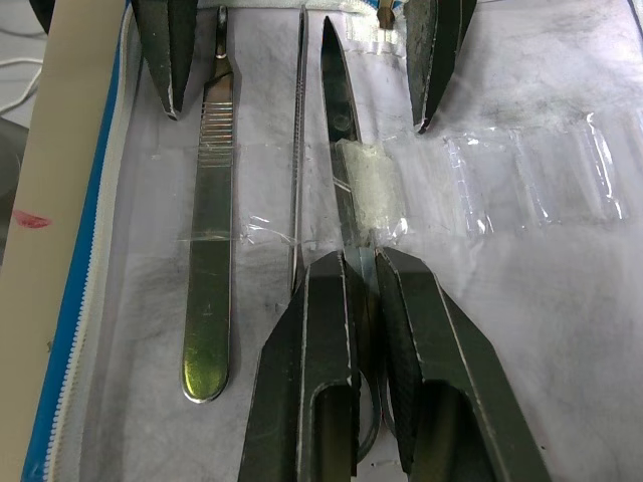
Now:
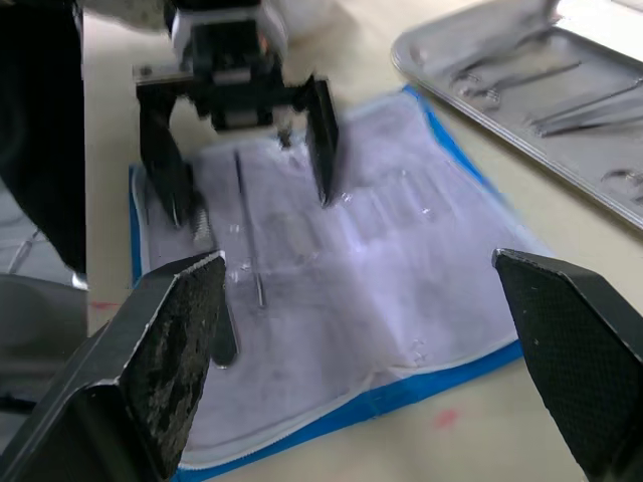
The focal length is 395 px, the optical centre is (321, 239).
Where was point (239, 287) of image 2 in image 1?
[257, 261]
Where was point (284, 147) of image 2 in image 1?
[383, 24]
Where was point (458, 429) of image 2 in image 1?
out of view
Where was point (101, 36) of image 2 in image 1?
out of view
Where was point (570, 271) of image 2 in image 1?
on the gripper
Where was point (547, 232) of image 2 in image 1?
out of view
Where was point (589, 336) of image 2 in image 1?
on the gripper
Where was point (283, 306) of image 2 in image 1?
hidden
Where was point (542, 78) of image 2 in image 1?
out of view
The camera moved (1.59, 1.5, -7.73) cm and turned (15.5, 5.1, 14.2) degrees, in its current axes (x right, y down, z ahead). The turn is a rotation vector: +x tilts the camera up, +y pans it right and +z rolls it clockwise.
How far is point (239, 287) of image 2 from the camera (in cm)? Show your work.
Same point in image 1: (257, 261)
Lens distortion: small
Corrected for the turn = (257, 261) rotated by (-15.5, -5.1, -14.2) degrees = (237, 394)
Disparity in y = 394 - 287 = 107 px
Pixels from centre = 394 - 239 = 155 px
Depth = (focal length * move down - pixels from centre * move ahead) / disparity = (395 * 1.5 - 155 * (-7.73)) / 107 = (592.5 - (-1198.15)) / 107 = 1790.65 / 107 = 16.7 cm
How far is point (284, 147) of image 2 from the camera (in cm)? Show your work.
Same point in image 1: (383, 24)
Lens distortion: small
Corrected for the turn = (383, 24) rotated by (-15.5, -5.1, -14.2) degrees = (307, 144)
Disparity in x = 307 - 284 = 23 px
Pixels from centre = 307 - 321 = -14 px
Depth = (focal length * move right - pixels from centre * move ahead) / disparity = (395 * 1.59 - (-14) * (-7.73)) / 23 = (628.05 - 108.22) / 23 = 519.83 / 23 = 22.6 cm
